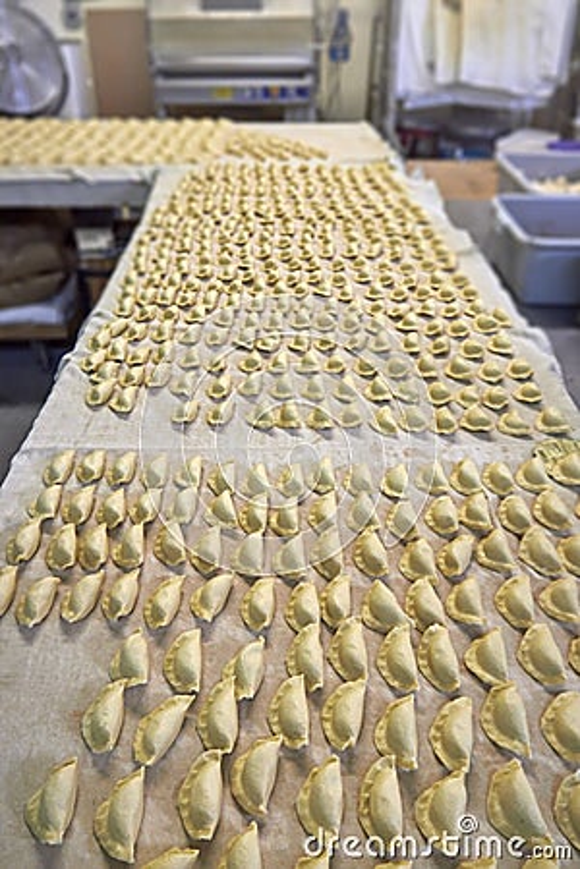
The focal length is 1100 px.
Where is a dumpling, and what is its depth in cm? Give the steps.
Pixel: (122, 817)
Edges: (113, 858), (138, 767)
Span in pixels = sqrt((138 - 113)^2 + (858 - 767)^2) = 94 px
True span ≈ 7.7 cm
Distance from the camera = focal length * true span / span in pixels = 1100 * 7.7 / 94 = 90.1 cm
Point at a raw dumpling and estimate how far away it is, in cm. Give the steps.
Pixel: (381, 802)
Edges: (379, 757), (387, 846)
Span in pixels = sqrt((387 - 379)^2 + (846 - 757)^2) = 89 px
True span ≈ 7.3 cm
Distance from the camera = focal length * true span / span in pixels = 1100 * 7.3 / 89 = 90.2 cm
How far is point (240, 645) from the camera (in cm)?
105.1
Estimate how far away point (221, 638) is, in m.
1.059
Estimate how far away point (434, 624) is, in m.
1.055
